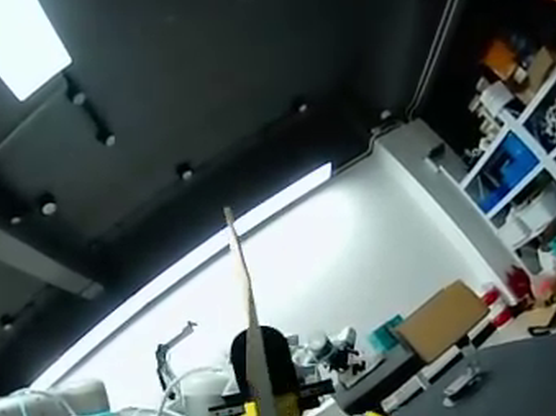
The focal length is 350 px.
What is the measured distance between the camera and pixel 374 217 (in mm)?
3620

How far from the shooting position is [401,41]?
2.947 metres

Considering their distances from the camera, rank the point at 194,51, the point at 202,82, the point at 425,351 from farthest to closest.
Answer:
the point at 202,82 > the point at 194,51 > the point at 425,351

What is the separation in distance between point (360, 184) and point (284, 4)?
2.160 meters

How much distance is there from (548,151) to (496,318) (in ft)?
6.104

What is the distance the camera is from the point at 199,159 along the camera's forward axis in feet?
11.499

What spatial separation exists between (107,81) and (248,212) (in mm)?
1778

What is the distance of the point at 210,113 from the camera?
3099mm

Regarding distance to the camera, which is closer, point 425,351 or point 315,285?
point 425,351

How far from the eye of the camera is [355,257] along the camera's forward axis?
3.436 m

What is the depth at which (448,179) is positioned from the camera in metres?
3.438

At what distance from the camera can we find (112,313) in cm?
301.8

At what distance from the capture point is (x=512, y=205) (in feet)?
9.076

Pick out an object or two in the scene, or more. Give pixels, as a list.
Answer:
- panel [241, 289]

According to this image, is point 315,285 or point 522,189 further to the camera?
point 315,285

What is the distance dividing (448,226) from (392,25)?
2.154 m

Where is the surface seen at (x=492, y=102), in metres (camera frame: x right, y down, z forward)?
(1.637, -0.936, 2.261)

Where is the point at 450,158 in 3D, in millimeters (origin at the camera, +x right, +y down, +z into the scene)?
(1891, -638, 3503)
